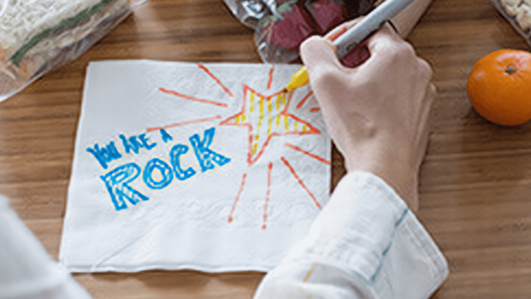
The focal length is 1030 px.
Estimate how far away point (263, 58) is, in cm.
70.3
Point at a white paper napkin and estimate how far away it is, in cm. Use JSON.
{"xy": [193, 167], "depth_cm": 66.2}
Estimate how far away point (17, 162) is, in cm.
66.8
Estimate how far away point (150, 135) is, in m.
0.675
